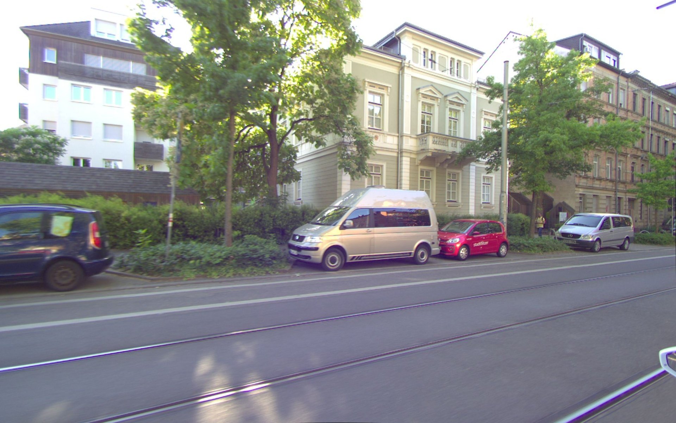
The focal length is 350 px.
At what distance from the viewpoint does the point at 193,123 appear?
11.6 meters

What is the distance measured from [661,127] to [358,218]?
46616 mm

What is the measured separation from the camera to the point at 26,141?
20.8m

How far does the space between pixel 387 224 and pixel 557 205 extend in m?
26.0

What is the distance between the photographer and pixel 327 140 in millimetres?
19113

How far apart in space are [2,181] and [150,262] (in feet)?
24.4

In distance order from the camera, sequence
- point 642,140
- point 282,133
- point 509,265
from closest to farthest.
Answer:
point 509,265, point 282,133, point 642,140

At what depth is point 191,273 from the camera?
828 cm

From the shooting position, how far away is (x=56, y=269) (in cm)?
675

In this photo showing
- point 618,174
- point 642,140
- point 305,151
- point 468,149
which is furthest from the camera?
point 642,140

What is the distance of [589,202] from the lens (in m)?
31.1

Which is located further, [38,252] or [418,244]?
[418,244]

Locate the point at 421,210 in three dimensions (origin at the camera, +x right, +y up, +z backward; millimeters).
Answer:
(2770, 130, -11823)

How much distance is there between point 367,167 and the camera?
755 inches

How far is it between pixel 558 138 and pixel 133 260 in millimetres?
16126

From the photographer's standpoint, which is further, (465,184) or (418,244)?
(465,184)

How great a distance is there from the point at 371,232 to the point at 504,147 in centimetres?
1010

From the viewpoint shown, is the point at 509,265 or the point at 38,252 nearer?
the point at 38,252

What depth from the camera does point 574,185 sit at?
1167 inches

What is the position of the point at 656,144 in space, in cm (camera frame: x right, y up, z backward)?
(3529, 747, -3867)

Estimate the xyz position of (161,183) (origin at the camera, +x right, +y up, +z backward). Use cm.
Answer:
(-716, 118, -1384)

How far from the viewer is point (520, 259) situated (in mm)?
12365

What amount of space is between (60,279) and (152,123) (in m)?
7.02
